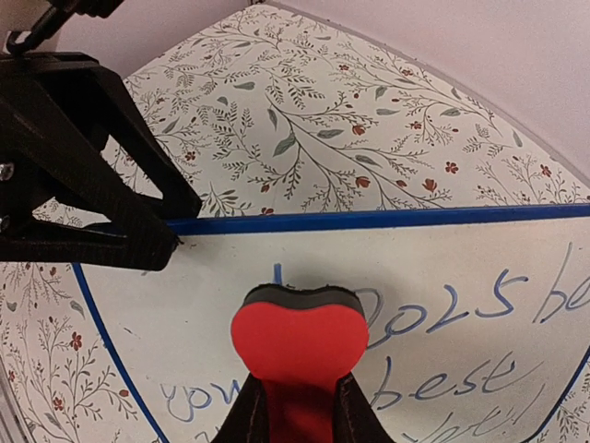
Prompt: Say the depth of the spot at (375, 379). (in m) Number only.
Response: 0.138

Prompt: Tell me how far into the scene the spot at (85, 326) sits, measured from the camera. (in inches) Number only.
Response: 10.5

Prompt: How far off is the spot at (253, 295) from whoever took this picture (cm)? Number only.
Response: 8.7

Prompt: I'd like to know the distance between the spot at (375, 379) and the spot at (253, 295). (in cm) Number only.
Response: 9.2

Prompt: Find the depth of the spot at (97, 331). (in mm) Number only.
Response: 265

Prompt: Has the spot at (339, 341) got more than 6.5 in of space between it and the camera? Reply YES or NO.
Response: NO

